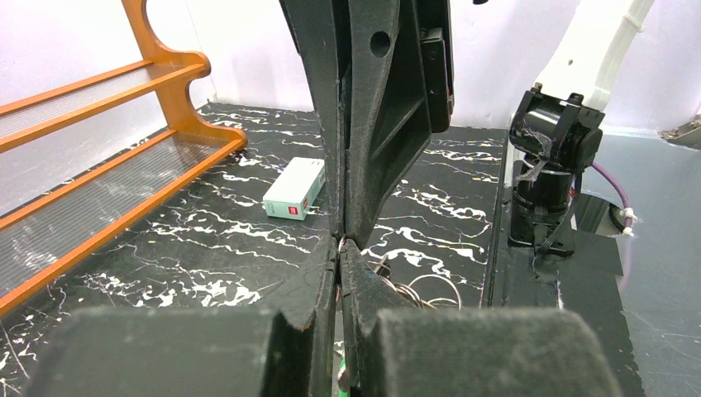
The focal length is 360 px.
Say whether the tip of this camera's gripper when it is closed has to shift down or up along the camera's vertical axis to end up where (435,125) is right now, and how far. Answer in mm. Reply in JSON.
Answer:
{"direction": "up", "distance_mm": 57}

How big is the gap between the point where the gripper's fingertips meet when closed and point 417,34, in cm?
9.5

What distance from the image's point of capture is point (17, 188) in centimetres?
57.9

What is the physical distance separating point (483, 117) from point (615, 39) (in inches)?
14.42

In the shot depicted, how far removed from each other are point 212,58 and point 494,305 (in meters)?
0.839

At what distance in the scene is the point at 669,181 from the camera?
0.506 m

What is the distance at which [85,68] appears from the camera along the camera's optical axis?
0.630 metres

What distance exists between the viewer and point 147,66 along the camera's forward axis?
63.5cm

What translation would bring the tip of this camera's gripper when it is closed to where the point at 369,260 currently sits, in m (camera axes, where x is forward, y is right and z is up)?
(0.269, 0.033, -0.051)

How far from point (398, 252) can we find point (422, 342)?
1.315 feet

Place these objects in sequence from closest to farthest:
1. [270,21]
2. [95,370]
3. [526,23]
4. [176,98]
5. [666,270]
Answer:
[95,370], [666,270], [526,23], [176,98], [270,21]

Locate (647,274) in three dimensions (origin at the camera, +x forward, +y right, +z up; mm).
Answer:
(373, 322, -76)

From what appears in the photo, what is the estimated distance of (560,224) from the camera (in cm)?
39.6

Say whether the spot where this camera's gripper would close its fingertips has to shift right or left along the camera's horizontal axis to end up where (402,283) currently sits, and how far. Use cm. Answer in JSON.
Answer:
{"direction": "right", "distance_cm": 6.5}

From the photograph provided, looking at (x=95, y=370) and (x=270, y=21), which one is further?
(x=270, y=21)

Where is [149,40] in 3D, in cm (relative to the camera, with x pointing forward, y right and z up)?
(60.9, -33.6, 27.7)

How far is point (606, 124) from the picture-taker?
25.27 inches

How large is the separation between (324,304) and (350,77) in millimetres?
100

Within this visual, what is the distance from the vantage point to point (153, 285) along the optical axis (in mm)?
407

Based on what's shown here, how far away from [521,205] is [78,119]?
56.7 centimetres

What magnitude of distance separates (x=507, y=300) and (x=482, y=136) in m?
0.376

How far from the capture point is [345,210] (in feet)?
0.472

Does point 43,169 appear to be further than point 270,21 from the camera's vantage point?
No

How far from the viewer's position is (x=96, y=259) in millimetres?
452

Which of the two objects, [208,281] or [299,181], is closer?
[208,281]

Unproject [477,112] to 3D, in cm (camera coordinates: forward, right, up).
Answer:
(71.7, 26.8, 17.9)

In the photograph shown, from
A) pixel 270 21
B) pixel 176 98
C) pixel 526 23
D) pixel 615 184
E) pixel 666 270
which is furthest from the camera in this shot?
pixel 270 21
